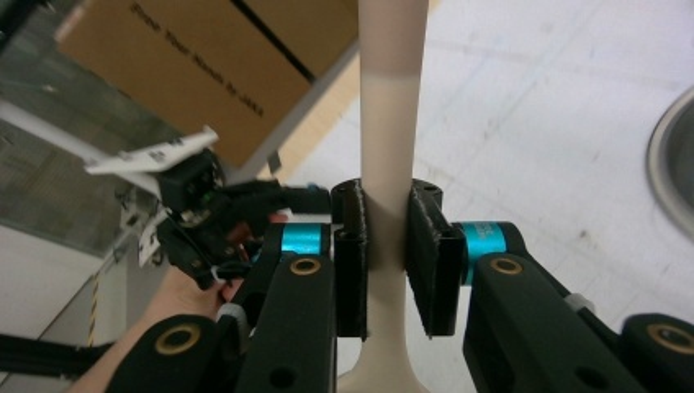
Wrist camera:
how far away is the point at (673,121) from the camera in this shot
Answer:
0.217m.
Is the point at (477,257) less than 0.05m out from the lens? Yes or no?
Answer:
No.
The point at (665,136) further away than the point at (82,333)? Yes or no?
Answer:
No.
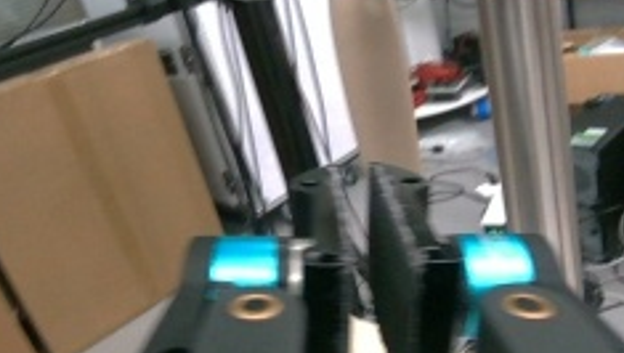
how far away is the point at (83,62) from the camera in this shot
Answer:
1.877m.
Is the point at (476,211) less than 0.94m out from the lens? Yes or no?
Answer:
No.
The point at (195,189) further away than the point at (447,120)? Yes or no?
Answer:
No.
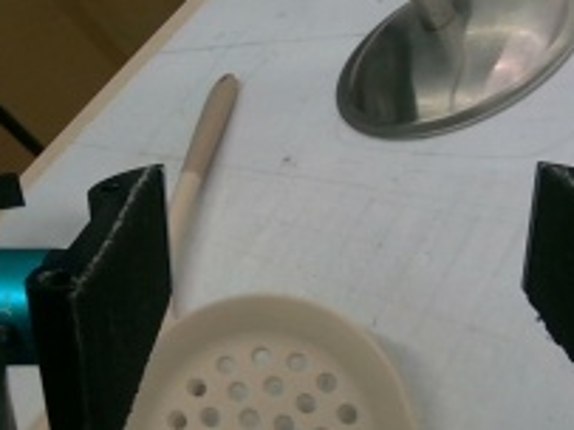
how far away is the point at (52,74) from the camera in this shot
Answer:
1.947m.
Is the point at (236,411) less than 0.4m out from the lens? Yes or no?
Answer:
Yes.
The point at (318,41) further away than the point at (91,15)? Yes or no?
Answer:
No.
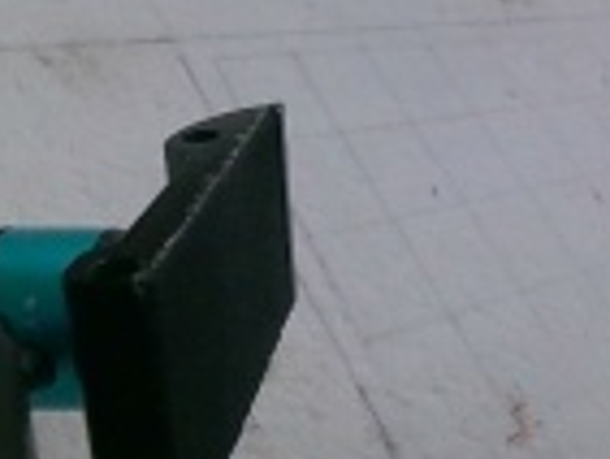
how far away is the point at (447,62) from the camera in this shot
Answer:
0.235m.
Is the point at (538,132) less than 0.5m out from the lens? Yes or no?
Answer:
Yes.
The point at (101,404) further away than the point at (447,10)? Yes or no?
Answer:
No.
